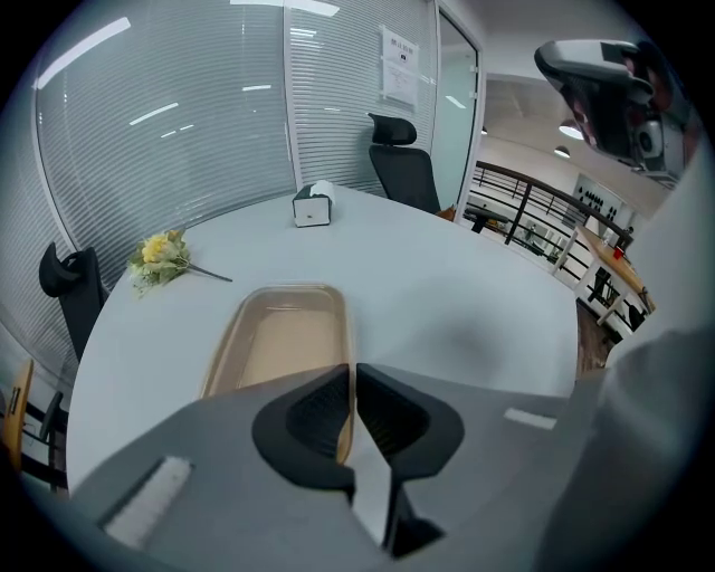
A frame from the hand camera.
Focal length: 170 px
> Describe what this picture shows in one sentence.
A gripper is held over a white table with a shallow tray, a bunch of flowers and a small dispenser on it, with office chairs and glass partitions with blinds behind.
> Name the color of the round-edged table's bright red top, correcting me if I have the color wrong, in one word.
White
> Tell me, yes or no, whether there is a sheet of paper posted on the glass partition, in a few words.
Yes, a white sheet is posted.
> What's the spatial distance between point (463, 283) and the shallow tan tray at (279, 336)?
Just about 27.4 cm.
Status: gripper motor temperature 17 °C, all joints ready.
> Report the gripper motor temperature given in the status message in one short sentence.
The gripper motor temperature is 17 °C.
